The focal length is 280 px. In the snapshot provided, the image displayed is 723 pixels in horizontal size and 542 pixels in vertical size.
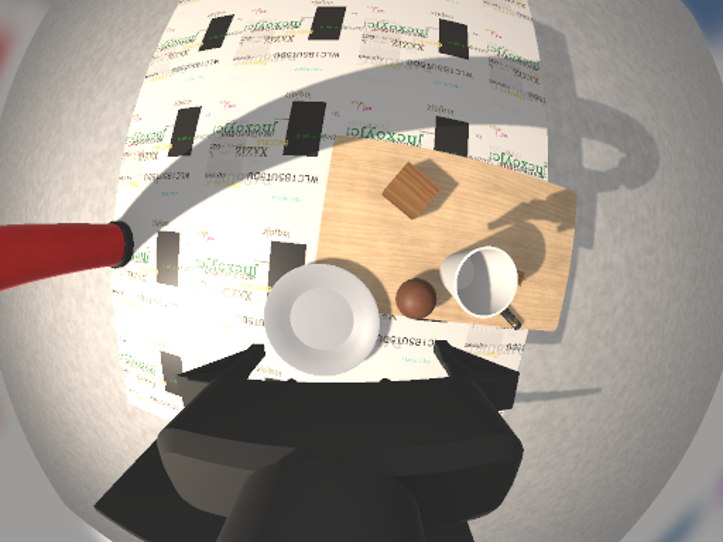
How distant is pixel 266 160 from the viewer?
0.39m

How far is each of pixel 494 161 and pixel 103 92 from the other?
6.657 ft

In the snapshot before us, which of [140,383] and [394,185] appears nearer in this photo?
[394,185]

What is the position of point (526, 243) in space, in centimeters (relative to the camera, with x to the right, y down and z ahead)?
(26.4, -4.4, 40.0)

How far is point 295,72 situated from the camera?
37.1 cm

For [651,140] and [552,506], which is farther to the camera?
[552,506]

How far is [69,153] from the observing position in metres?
0.97

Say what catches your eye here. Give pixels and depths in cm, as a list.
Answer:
- block (411, 191): 35.3 cm
- cup (480, 280): 38.1 cm
- marker (510, 319): 39.9 cm
- ball (415, 298): 35.3 cm
- plate (321, 319): 41.0 cm

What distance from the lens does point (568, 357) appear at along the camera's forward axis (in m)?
1.08

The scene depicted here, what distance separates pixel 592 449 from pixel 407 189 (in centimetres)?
213.9

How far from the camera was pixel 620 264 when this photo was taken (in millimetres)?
1031

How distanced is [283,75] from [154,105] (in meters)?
0.27

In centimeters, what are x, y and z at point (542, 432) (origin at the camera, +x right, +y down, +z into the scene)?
(98.3, 87.6, 113.5)

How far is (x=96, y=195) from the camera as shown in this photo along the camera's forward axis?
3.284 ft

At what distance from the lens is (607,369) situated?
1.10m

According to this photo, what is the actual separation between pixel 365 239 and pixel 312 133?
0.18 metres

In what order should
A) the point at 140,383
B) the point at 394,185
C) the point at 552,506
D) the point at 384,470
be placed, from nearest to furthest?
1. the point at 384,470
2. the point at 394,185
3. the point at 140,383
4. the point at 552,506

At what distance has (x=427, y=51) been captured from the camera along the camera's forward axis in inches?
14.35
